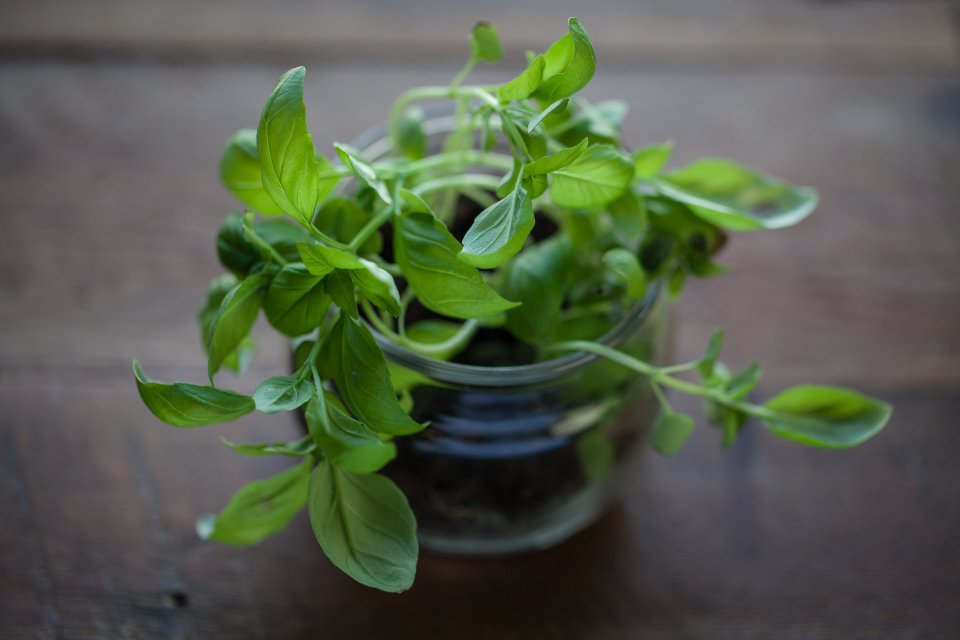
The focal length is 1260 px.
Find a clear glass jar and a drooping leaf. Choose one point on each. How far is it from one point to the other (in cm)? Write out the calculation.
Clear glass jar: at (521, 426), depth ≈ 34.8 cm
Drooping leaf: at (737, 194), depth ≈ 35.9 cm
Gap in the image plane ≈ 9.0 cm
Depth gap = 35.9 - 34.8 = 1.1 cm
Distance = sqrt(gap in the image plane^2 + depth gap^2) = sqrt(9.0^2 + 1.1^2) = 9.1 cm
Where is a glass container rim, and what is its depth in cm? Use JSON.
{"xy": [481, 373], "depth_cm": 31.9}
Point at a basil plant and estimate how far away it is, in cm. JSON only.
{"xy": [462, 283], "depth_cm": 28.1}
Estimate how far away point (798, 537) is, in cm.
41.9
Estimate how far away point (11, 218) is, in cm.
46.0
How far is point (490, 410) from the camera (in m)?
0.341
